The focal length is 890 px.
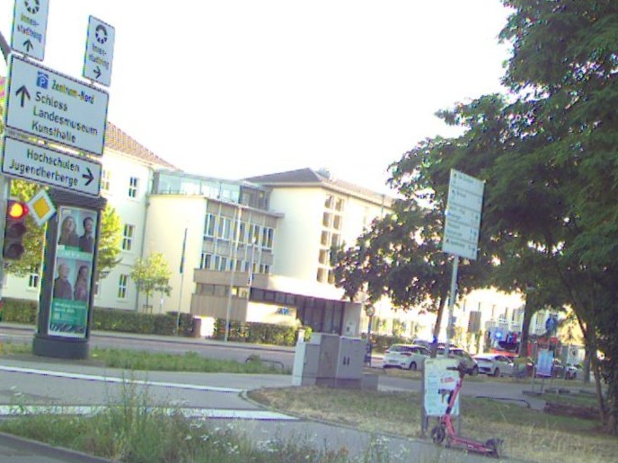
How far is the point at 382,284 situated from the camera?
37840 millimetres

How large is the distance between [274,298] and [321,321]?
31.2ft

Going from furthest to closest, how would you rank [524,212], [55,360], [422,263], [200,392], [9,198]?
[9,198] → [422,263] → [55,360] → [524,212] → [200,392]

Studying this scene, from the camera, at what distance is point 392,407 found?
19198mm

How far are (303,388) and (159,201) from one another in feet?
186

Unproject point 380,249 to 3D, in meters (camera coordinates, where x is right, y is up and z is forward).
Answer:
(2.92, -0.77, 36.29)

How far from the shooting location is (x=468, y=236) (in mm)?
14416

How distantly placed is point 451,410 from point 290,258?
221 ft

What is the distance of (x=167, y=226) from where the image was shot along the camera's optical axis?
7601 cm

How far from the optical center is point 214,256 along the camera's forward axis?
2980 inches

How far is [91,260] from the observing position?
80.6 ft

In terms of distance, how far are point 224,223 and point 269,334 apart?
1707cm

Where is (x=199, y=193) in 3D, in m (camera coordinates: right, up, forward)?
(-9.60, 3.07, 78.93)

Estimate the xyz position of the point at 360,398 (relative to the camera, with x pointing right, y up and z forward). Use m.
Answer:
(1.22, -3.76, 20.40)

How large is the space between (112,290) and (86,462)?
6624 centimetres

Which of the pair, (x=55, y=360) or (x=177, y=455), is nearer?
(x=177, y=455)

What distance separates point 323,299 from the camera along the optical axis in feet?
232

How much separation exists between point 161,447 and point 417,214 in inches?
1069

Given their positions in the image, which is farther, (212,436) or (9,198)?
(9,198)

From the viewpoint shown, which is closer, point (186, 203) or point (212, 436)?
point (212, 436)

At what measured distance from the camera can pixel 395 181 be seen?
3953 centimetres

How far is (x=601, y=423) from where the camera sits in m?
23.6

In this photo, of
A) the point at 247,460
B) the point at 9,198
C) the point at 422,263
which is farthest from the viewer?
the point at 9,198
